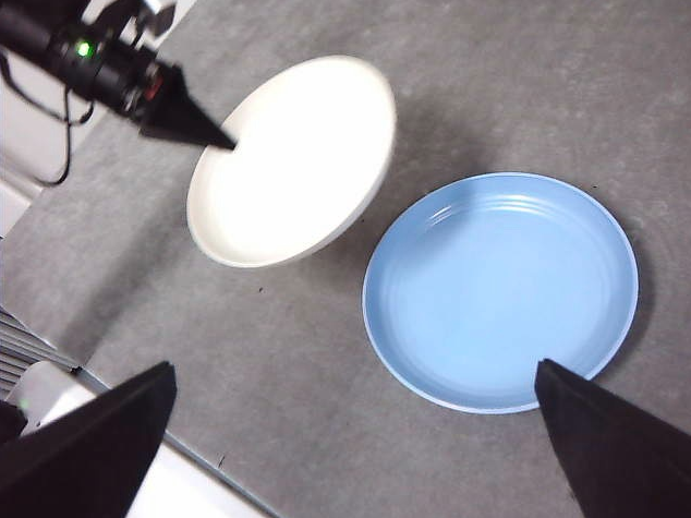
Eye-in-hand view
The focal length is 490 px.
Depth reading at the point at x=338, y=227? Use metres.
Depth: 0.343m.
Determine whether the point at x=511, y=501 is located at a distance greater than 0.1m from the camera.
Yes.
Depth check: is the point at x=584, y=15 in front of the white plate at x=292, y=161 from the camera's point of view?
No.
How far from the point at x=144, y=29 is the point at x=644, y=303? Use metres.
About 0.426m apart.
Determine whether the blue plate at x=499, y=288 is located at a distance greater than 0.16m from the camera.
Yes.
The point at x=644, y=303 and the point at x=144, y=29: which of them is farther from the lens?
Probably the point at x=144, y=29.
